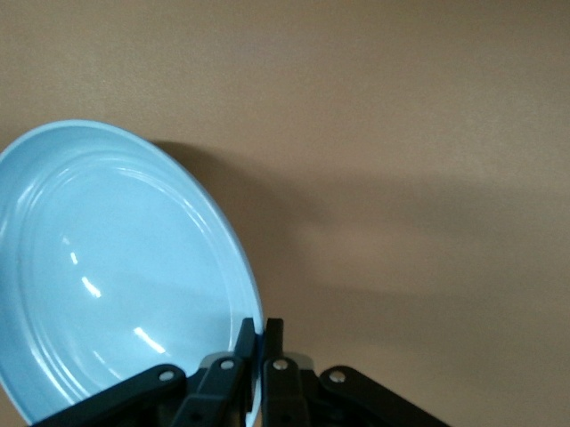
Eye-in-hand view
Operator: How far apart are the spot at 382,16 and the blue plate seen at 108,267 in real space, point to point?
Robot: Around 20.2 centimetres
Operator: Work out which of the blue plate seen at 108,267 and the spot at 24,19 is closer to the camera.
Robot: The blue plate seen at 108,267
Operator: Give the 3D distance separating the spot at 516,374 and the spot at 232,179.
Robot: Around 23.4 centimetres
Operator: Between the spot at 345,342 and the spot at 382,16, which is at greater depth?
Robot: The spot at 345,342
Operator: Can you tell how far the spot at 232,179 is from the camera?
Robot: Around 21.2 centimetres
